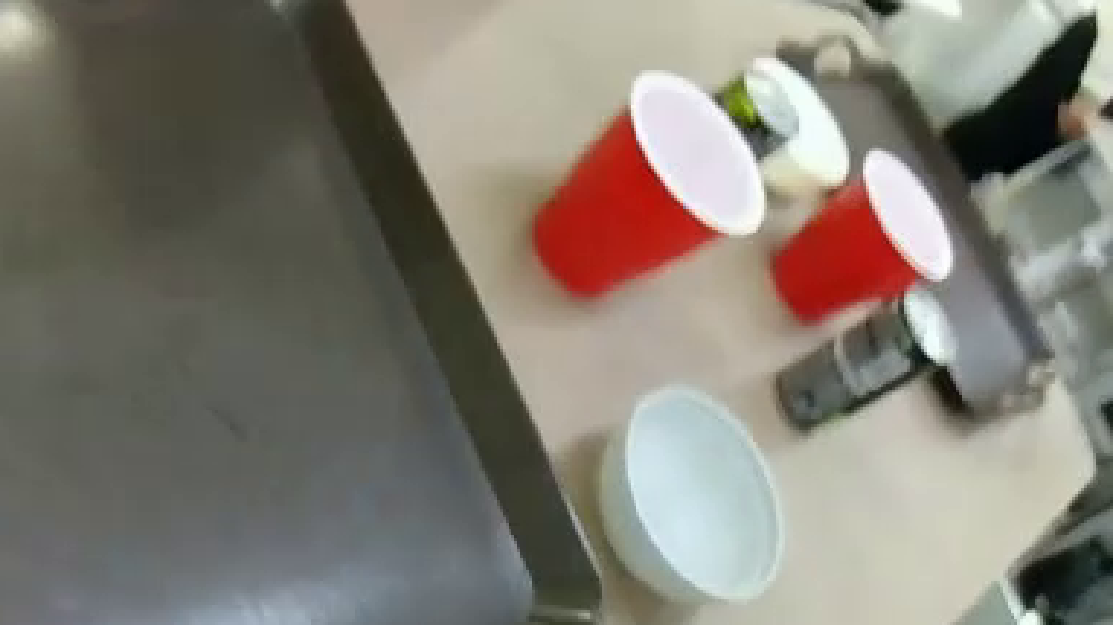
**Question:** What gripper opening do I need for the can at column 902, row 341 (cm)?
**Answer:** 4.6 centimeters

